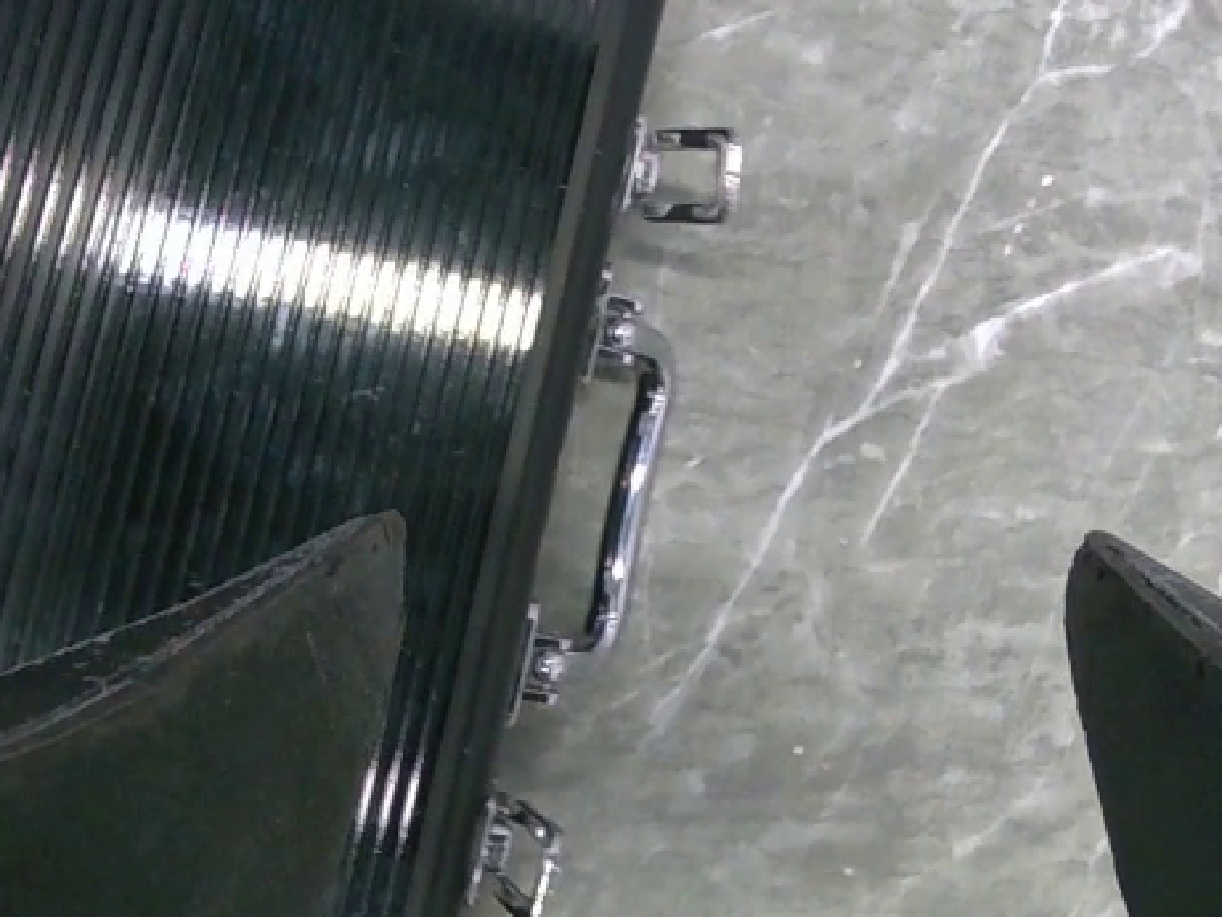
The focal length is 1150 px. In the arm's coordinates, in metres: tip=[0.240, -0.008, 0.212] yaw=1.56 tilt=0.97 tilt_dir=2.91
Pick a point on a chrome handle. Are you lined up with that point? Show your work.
Chrome handle: at (632, 486)
Where the gripper would land if lowered straight down: (551, 497)
Error right in the picture ≈ 0.023 m
Error up in the picture ≈ 0.003 m
Picture right, in the arm's axes = (cos(yaw), sin(yaw)) = (cos(1.56), sin(1.56)) = (0.011, 1.000)
Picture up, in the arm's axes = (-sin(yaw), cos(yaw)) = (-1.000, 0.011)
Move = error right * picture right + error up * picture up = 0.023 * (0.011, 1.000) + 0.003 * (-1.000, 0.011) = (-0.003, 0.023) m
New position = tip + move = (0.240, -0.008) + (-0.003, 0.023) = (0.237, 0.015) m
Distance to move = sqrt((-0.003)^2 + 0.023^2) = 0.023 m
Lined up (within 0.02 m)? 0.023 >= 0.02, so no
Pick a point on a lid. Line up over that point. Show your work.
Lid: at (107, 269)
Where the gripper would land if lowered straight down: (551, 497)
Error right in the picture ≈ -0.107 m
Error up in the picture ≈ 0.052 m
Picture right, in the arm's axes = (cos(yaw), sin(yaw)) = (cos(1.56), sin(1.56)) = (0.011, 1.000)
Picture up, in the arm's axes = (-sin(yaw), cos(yaw)) = (-1.000, 0.011)
Move = error right * picture right + error up * picture up = -0.107 * (0.011, 1.000) + 0.052 * (-1.000, 0.011) = (-0.053, -0.106) m
New position = tip + move = (0.240, -0.008) + (-0.053, -0.106) = (0.187, -0.114) m
Distance to move = sqrt((-0.053)^2 + (-0.106)^2) = 0.119 m
Lined up before the move (within 0.02 m)? 0.119 >= 0.02, so no
